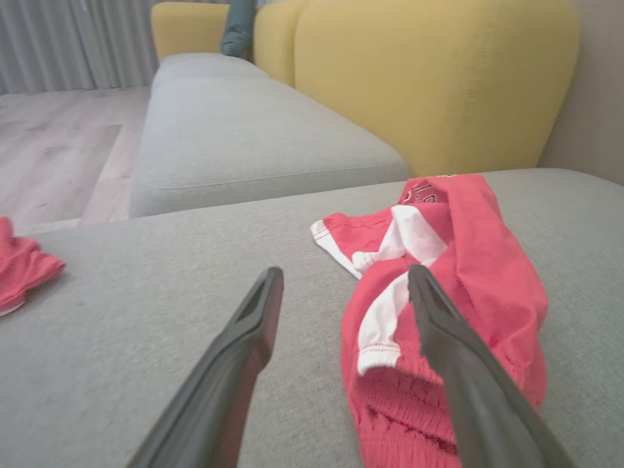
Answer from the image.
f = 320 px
What is the distance between the yellow backrest near x=435, y=78 and pixel x=587, y=45, measured point to point?
35 centimetres.
how much farther is pixel x=67, y=90 compared to pixel x=587, y=45
244 centimetres.
What is the distance between the camera and the yellow backrest near x=435, y=78?
64 centimetres.
What depth does the camera see pixel x=463, y=285 at?
19 centimetres.
What's the distance from my viewpoint to pixel x=6, y=246?
28 centimetres.
What distance is pixel x=559, y=366 from the camera at?
20 centimetres.
